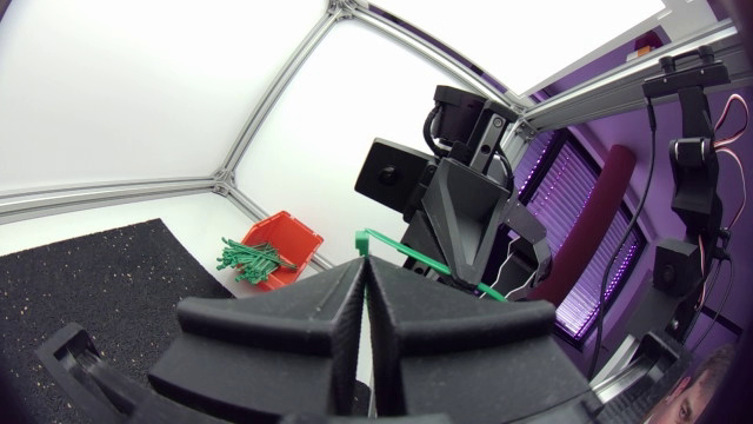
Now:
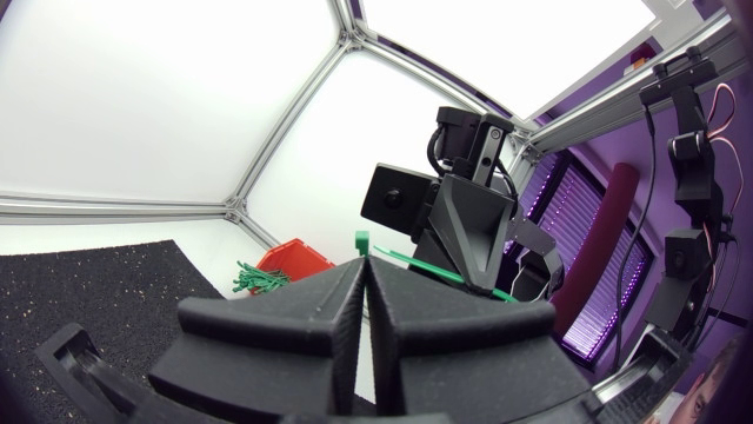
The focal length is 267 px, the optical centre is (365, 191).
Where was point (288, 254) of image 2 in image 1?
[275, 227]
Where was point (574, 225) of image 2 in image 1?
[567, 203]
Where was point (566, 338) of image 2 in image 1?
[556, 315]
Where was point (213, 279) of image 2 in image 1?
[200, 256]
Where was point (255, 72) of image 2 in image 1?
[241, 43]
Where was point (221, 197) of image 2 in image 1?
[209, 170]
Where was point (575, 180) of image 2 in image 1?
[571, 157]
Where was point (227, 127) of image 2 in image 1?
[213, 101]
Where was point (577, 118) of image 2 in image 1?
[575, 98]
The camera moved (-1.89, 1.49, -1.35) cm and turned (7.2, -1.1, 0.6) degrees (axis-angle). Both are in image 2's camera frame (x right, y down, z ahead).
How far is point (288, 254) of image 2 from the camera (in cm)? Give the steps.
Same point in image 1: (275, 227)
Lens distortion: small
Without the rotation = (275, 227) rotated by (-7.2, 1.1, -0.6) degrees = (279, 263)
Parallax in x = 279 - 288 = -9 px, too small to triangulate
Depth by eye ~ 69.7 cm
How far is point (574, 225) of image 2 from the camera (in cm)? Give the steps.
Same point in image 1: (567, 203)
Lens distortion: too large to triangulate
Depth by eye ~ 227.7 cm
